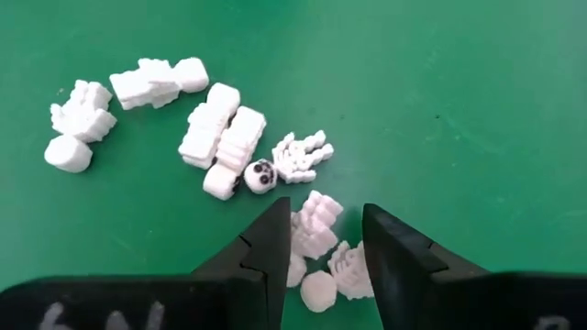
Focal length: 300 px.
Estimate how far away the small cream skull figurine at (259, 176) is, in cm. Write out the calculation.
Actual size: about 1.1 cm
Edges: (247, 183), (275, 169)
Size in the image = sqrt((275 - 247)^2 + (183 - 169)^2) = 31 px
Distance from the camera = focal length * actual size / size in the image = 300 * 1.1 / 31 = 10.6 cm
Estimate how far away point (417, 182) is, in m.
0.11
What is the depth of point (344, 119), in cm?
11.5
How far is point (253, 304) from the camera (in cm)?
5.6
